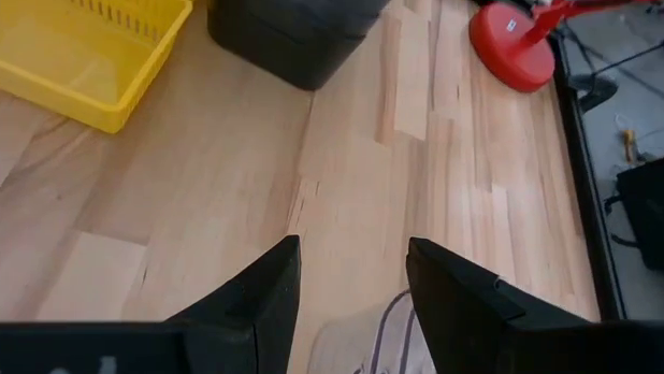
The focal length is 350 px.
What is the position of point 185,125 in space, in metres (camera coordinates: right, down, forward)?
(-0.119, -0.050, 0.279)

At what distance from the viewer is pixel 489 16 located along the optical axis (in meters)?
0.504

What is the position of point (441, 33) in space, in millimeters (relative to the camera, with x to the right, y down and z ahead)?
(151, -212, 484)

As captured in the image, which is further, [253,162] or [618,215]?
[618,215]

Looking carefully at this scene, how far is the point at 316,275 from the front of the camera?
277 mm

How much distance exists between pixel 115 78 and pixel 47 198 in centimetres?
10.5

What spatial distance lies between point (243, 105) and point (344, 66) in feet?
0.431

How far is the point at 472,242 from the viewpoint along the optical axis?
363mm

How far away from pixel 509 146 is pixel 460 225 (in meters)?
0.159

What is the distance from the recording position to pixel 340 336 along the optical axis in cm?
26.6

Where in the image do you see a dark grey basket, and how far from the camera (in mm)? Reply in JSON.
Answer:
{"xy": [297, 26], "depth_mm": 276}

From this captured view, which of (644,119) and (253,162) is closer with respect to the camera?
(253,162)

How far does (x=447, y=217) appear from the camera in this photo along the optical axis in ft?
1.182

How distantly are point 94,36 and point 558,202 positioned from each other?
53.6 centimetres

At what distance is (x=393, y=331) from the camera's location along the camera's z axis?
11.30 inches

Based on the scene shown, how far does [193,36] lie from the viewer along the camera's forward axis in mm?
314

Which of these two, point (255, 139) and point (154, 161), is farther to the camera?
point (255, 139)

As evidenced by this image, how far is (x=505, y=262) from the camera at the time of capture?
37.3 centimetres
